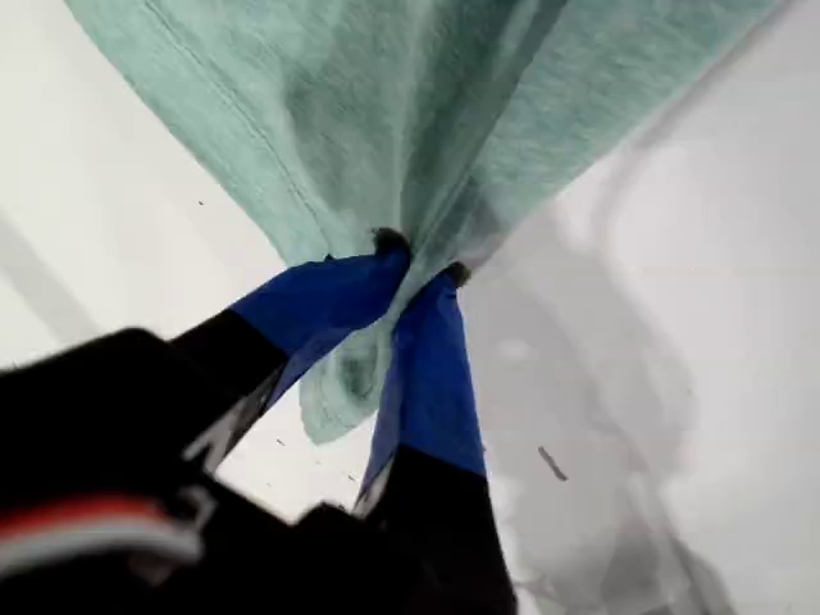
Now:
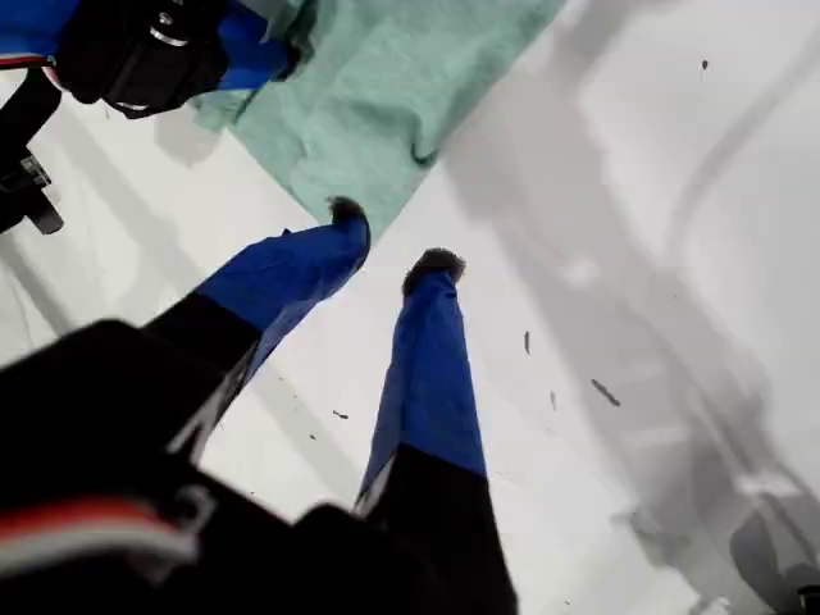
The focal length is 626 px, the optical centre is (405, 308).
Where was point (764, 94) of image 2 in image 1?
out of view
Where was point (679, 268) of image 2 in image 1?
[690, 363]
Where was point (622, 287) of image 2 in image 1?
[602, 364]
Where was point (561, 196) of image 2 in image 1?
[543, 236]
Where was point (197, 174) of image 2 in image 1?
out of view
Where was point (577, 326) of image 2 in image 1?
[528, 390]
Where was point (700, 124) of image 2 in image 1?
[796, 193]
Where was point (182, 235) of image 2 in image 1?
out of view
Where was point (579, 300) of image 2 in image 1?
[538, 364]
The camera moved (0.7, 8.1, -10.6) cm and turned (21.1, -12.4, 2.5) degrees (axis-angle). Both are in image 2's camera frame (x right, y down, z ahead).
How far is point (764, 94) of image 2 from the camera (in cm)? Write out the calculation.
Same point in image 1: out of view, so can't triangulate
Estimated depth ≈ 20.7 cm
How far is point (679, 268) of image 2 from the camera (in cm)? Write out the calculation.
Same point in image 1: (690, 363)
Lens distortion: small
With the camera's turn undone = (690, 363) rotated by (-21.1, 12.4, -2.5) degrees = (932, 624)
Disparity in y = 624 - 268 = 356 px
Pixels from centre = 624 - 308 = 316 px
Depth = (focal length * move down - pixels from centre * move ahead) / disparity = (626 * 8.1 - 316 * (-10.6)) / 356 = (5070.6 - (-3349.6)) / 356 = 8420.2 / 356 = 23.7 cm
